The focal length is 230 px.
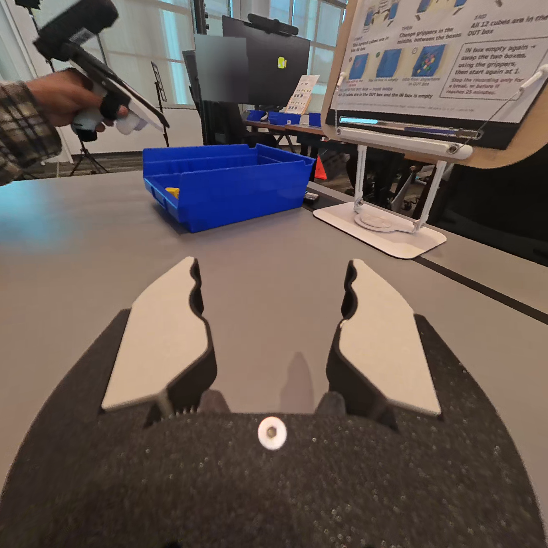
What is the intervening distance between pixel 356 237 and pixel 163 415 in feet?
1.352

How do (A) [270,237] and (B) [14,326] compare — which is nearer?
(B) [14,326]

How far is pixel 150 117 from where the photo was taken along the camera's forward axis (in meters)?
0.386

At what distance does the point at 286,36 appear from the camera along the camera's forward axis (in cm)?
376.0

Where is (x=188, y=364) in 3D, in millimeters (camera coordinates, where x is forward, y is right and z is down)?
(67, -25, 26)

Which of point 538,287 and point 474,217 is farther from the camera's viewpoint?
point 474,217

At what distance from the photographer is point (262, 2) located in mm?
4081

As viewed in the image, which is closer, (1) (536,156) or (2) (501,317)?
(2) (501,317)

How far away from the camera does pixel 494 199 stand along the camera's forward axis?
33.89 inches

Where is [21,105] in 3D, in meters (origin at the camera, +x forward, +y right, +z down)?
(0.326, -0.358, -0.239)

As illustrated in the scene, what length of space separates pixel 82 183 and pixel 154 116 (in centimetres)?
33.5

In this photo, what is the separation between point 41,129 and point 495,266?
0.741m

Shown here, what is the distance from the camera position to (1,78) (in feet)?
9.628

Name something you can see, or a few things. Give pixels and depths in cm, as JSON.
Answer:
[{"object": "document stand", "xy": [382, 234], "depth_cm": 43.3}]

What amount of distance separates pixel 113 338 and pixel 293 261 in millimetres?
290

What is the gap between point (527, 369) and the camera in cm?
22.0

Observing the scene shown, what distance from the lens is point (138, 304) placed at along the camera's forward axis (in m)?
0.089

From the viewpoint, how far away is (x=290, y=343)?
0.228 meters
